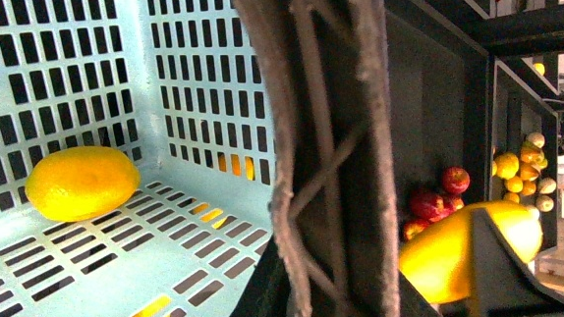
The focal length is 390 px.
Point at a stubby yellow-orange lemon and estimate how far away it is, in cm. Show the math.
Position in the image: (84, 183)
Opposite edges: (70, 148), (93, 217)
Size in pixels = √((93 - 70)² + (217 - 148)²) = 73 px
Real size ≈ 5.3 cm
Distance from the camera = focal length × real size / size in pixels = 390 × 5.3 / 73 = 28.3 cm
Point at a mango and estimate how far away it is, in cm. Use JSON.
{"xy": [454, 252], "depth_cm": 22.2}
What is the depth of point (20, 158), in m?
0.29
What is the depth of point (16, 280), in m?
0.25
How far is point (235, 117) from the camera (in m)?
0.30
